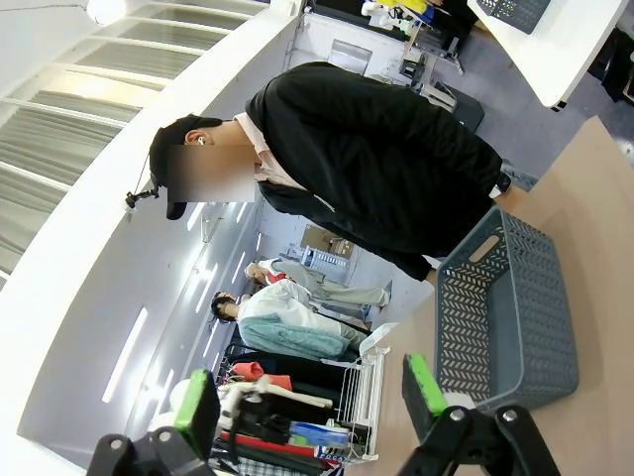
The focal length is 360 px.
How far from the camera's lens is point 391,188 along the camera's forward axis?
2.399 ft

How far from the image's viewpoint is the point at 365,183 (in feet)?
2.40

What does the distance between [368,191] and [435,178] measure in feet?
0.49

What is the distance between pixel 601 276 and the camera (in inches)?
15.58

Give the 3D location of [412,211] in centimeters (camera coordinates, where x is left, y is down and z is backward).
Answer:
(-21.7, -8.1, -75.4)

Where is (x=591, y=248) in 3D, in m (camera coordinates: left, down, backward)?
(-0.424, -0.001, -0.432)

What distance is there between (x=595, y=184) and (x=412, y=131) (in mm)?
365

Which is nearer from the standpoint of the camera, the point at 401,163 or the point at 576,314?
the point at 576,314

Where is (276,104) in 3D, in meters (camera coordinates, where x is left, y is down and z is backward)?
(0.070, -0.293, -0.691)

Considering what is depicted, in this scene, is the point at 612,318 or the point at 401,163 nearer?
the point at 612,318

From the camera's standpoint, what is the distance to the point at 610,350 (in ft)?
1.11

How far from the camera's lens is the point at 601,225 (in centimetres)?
41.8

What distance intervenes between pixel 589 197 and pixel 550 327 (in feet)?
0.74

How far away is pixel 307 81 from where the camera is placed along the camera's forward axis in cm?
66.3

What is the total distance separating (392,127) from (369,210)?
18.5cm

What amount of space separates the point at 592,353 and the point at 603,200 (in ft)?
0.76

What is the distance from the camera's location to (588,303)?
0.41 meters

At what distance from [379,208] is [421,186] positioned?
0.330ft

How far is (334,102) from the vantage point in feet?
2.18

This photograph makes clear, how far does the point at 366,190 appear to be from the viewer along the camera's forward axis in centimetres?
74.0
